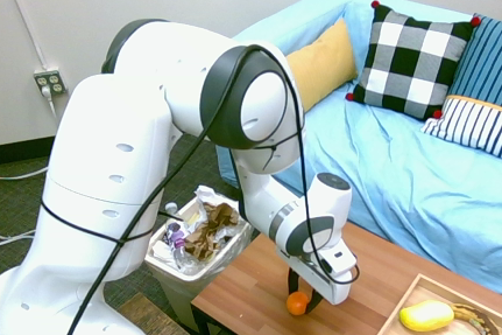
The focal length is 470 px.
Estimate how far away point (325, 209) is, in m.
0.859
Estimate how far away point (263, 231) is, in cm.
88.4
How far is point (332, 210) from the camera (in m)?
0.872
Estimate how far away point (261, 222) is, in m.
0.875
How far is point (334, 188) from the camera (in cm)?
86.8
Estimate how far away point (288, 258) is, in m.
1.059
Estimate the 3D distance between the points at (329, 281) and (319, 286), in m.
0.035
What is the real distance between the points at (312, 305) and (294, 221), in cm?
29.3
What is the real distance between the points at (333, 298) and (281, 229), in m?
0.227
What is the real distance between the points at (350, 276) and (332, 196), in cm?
19.4
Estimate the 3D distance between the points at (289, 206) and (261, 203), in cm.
5.4
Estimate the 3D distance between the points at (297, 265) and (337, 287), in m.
0.121
